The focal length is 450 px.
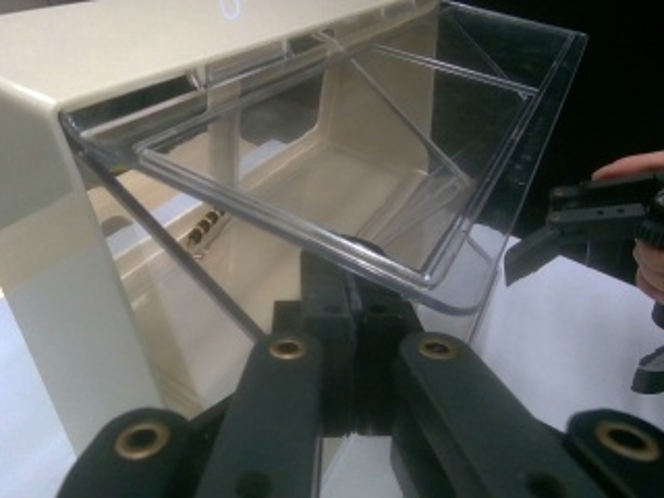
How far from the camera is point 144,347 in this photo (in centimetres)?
12.8

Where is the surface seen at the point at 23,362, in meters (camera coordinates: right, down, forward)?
(-0.224, 0.082, 0.307)

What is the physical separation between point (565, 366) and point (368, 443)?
199mm

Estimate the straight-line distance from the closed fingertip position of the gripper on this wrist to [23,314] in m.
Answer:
0.132

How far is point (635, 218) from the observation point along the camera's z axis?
27.1 cm

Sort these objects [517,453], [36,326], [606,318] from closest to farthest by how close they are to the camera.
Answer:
[517,453]
[36,326]
[606,318]

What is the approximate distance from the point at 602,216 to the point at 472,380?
0.833 feet

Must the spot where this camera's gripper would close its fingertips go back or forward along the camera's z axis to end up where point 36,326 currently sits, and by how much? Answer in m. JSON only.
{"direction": "forward", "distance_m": 0.052}

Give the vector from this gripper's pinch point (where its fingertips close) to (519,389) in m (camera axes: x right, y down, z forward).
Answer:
(0.151, 0.106, 0.264)

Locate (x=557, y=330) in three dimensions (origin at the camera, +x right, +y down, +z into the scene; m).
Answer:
(0.208, 0.076, 0.437)

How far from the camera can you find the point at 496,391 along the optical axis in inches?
2.50

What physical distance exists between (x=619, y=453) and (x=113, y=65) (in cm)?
12.6

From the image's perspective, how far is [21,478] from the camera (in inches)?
9.94

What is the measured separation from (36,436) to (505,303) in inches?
15.95

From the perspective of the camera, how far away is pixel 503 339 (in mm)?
415

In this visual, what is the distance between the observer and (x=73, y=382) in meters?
0.178

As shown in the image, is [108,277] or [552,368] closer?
[108,277]

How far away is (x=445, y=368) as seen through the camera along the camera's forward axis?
6.8 centimetres

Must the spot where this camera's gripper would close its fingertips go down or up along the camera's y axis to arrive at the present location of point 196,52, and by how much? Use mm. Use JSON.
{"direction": "up", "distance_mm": 58}

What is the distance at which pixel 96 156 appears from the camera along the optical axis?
0.101m

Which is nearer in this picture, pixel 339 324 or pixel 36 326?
pixel 339 324

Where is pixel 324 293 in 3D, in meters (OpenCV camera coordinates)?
(-0.002, 0.009, 0.087)

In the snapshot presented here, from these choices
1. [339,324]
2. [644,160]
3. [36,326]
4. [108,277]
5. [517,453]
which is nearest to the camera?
[517,453]

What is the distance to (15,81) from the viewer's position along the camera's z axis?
9.6cm

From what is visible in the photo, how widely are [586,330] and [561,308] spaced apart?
30mm

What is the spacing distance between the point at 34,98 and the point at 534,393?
393mm
